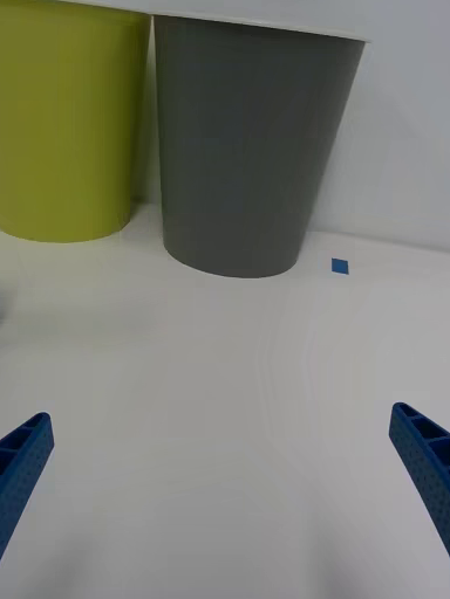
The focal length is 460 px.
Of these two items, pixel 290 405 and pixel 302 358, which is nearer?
pixel 290 405

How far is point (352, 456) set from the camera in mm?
285

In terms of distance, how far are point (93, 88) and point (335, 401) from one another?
346 millimetres

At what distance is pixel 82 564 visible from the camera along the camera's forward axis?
20.8cm

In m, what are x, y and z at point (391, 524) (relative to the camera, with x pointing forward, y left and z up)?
(0.247, -0.089, -0.121)

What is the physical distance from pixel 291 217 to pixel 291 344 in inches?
5.42

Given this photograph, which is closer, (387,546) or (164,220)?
(387,546)

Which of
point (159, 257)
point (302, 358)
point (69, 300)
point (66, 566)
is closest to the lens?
point (66, 566)

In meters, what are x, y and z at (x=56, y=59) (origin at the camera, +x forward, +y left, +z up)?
(0.390, 0.145, 0.209)

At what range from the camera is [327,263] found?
0.535 metres

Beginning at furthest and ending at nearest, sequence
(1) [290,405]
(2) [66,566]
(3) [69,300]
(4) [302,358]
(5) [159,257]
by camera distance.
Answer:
(5) [159,257] → (3) [69,300] → (4) [302,358] → (1) [290,405] → (2) [66,566]

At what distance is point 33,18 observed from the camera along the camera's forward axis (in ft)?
1.203

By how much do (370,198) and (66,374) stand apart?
44.8cm

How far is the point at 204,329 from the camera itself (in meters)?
0.386

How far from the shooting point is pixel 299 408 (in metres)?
0.316

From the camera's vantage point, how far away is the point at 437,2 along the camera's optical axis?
481mm

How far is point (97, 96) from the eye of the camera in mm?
425

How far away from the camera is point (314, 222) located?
624mm

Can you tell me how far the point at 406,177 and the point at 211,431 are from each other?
0.441 metres

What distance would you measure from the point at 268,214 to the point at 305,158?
61 mm

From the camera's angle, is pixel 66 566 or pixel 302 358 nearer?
pixel 66 566

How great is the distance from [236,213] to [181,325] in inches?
4.84

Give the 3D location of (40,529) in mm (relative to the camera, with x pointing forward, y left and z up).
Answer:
(220, 88, -110)
